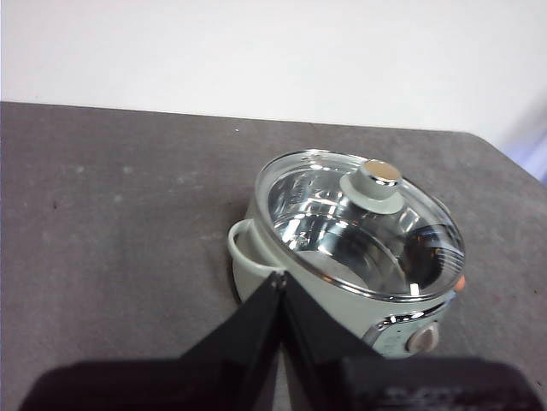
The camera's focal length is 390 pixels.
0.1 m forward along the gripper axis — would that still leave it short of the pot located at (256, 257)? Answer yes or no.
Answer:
Yes
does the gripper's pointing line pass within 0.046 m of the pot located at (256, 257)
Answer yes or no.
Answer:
No
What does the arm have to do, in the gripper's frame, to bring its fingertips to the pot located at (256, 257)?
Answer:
Left 0.023 m, down 0.108 m, forward 0.223 m
